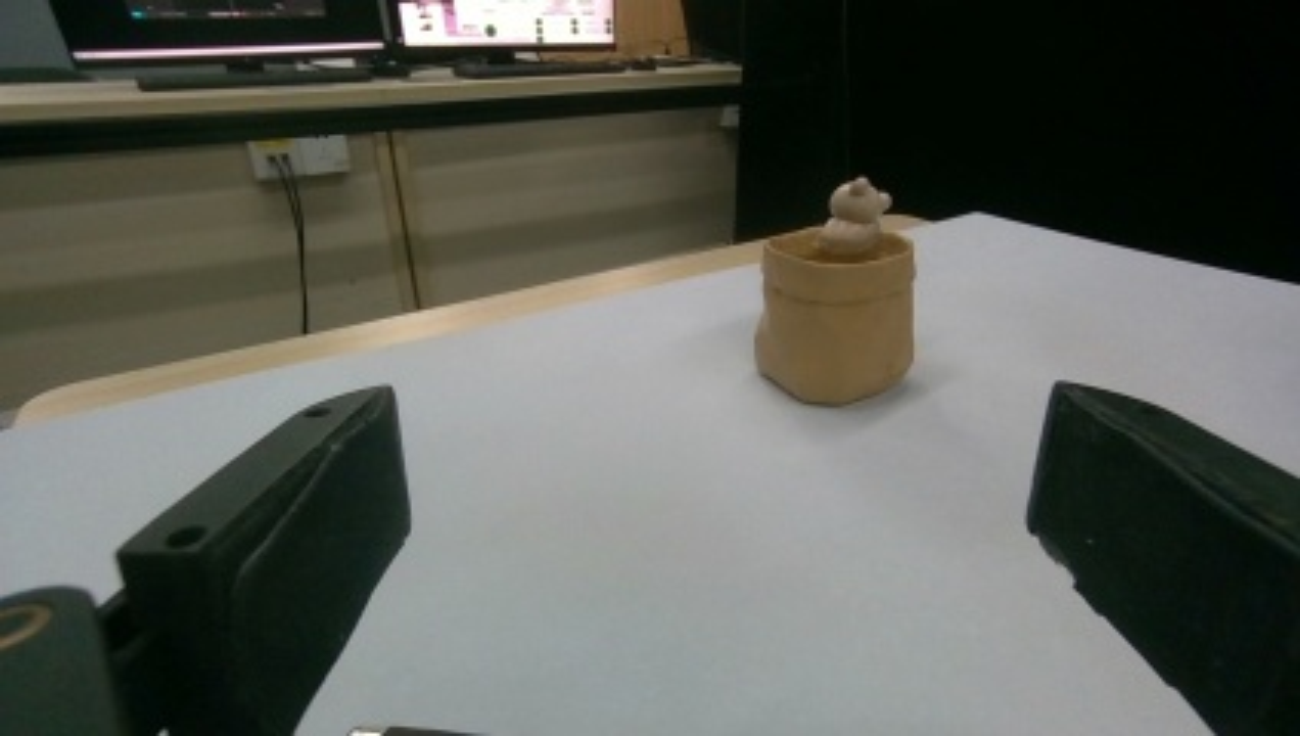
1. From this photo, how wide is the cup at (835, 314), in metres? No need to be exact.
0.08
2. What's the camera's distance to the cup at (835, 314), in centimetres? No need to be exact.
32
